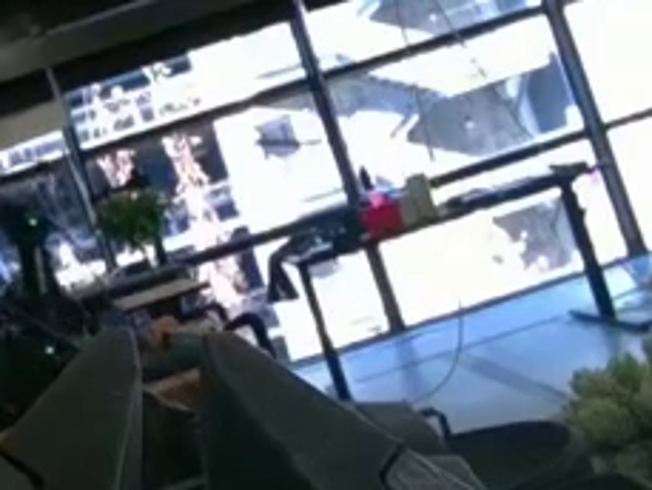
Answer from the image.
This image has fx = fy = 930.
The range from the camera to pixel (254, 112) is 4.1 m.
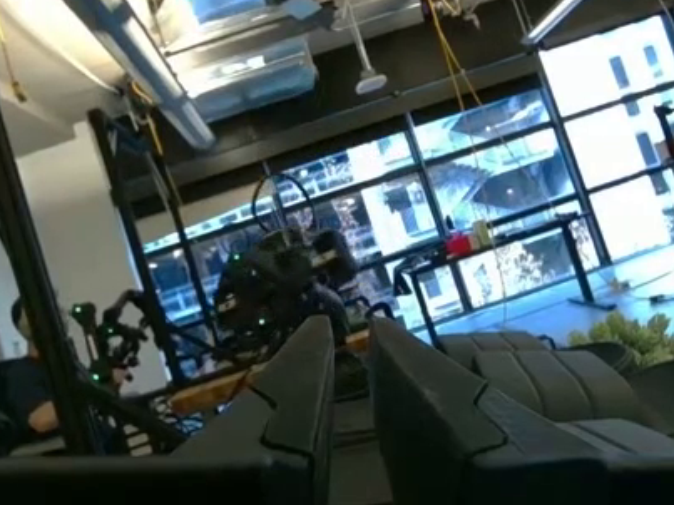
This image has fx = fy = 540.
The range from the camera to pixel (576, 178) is 4.1 m.
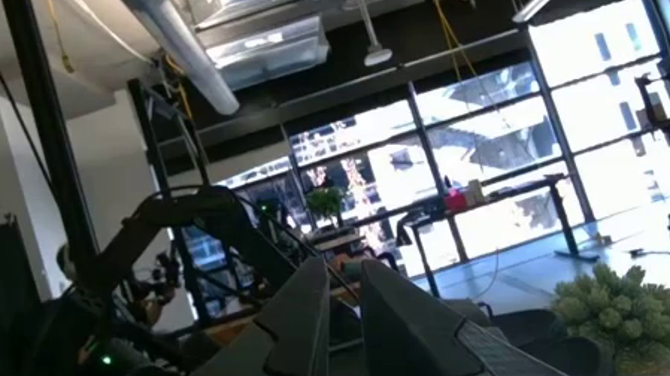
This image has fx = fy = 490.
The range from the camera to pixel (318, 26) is 3.5 m.
